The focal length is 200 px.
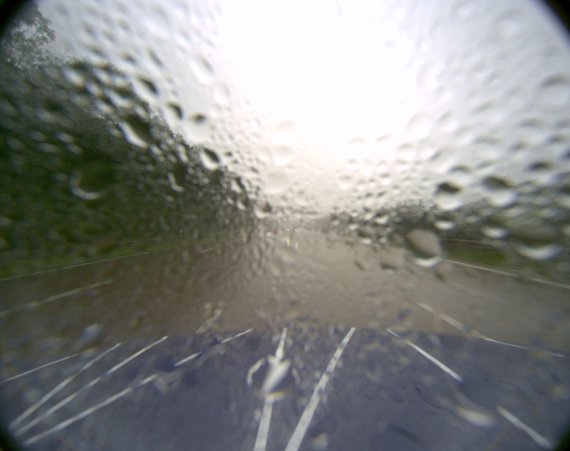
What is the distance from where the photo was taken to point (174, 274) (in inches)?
293

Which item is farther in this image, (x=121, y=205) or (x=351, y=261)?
(x=121, y=205)

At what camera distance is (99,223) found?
1619cm

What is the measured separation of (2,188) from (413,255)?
2784 centimetres

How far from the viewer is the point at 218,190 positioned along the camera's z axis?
60.9 m

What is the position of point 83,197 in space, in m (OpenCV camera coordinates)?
(-18.45, -2.75, 18.22)

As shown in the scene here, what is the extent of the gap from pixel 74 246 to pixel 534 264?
23.8 metres

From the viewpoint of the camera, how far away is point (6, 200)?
447 inches

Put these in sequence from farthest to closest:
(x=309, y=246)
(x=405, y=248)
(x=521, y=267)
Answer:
1. (x=405, y=248)
2. (x=521, y=267)
3. (x=309, y=246)

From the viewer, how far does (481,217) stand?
65.8 m

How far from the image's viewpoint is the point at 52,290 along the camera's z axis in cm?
573

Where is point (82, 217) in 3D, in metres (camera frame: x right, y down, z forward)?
(-15.33, -0.76, 15.04)

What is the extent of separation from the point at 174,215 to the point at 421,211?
52173mm

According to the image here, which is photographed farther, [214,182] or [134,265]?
[214,182]

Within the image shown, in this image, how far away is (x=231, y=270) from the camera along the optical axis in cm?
785

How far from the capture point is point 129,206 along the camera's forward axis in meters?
19.8

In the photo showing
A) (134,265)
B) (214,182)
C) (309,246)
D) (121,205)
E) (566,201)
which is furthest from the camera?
(214,182)

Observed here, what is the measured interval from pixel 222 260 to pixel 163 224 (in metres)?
18.3

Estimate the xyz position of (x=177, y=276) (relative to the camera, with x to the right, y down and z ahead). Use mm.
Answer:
(-3875, 1725, 7148)

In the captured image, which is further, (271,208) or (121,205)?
(271,208)

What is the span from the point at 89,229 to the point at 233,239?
41.8ft

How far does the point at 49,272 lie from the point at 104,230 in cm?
1023

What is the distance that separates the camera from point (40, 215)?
13.1 meters
